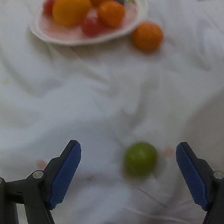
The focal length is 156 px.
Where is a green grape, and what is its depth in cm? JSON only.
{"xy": [140, 159], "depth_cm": 12.8}
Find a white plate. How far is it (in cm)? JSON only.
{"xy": [140, 15], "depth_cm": 21.3}
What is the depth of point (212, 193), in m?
0.061
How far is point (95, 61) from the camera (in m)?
0.190
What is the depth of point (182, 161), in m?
0.100
